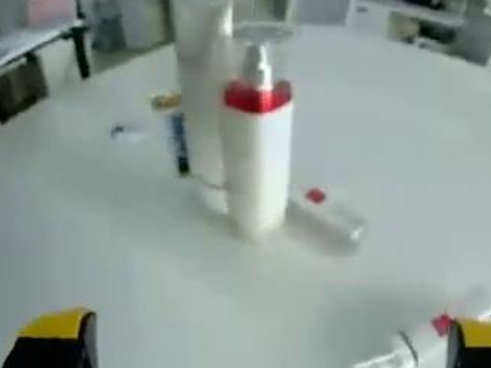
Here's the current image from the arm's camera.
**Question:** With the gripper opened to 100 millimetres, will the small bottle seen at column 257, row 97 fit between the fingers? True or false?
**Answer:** true

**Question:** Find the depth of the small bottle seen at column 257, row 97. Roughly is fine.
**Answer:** 189 millimetres

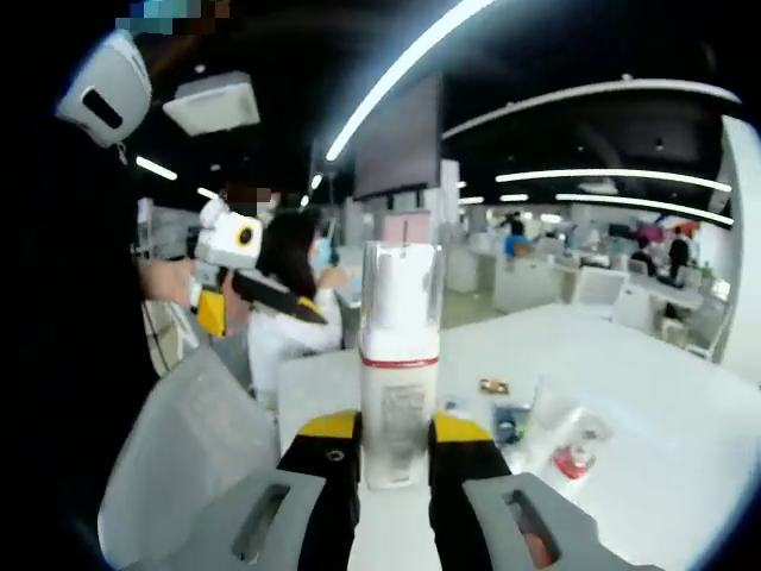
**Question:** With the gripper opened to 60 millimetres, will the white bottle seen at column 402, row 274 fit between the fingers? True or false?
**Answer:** true

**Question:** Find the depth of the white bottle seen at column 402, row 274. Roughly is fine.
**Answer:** 82 millimetres

